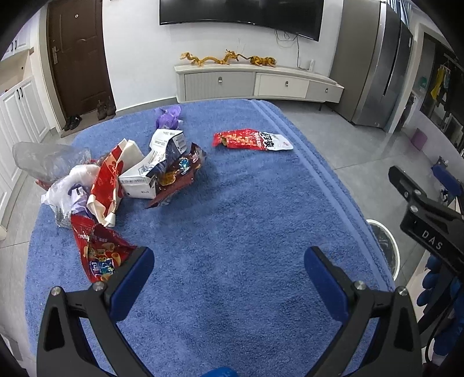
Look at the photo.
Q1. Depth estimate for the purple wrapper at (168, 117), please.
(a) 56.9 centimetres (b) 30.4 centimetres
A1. b

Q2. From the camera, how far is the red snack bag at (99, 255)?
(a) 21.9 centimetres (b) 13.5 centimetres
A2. b

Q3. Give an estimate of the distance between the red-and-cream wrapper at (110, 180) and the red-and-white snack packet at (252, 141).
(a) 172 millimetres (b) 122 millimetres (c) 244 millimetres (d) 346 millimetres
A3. c

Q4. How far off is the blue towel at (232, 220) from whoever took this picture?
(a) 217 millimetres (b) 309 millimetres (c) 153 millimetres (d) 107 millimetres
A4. a

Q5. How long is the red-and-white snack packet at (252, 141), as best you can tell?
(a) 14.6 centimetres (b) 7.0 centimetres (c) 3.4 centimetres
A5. a

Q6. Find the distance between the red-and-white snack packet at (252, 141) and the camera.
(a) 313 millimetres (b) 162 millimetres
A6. a

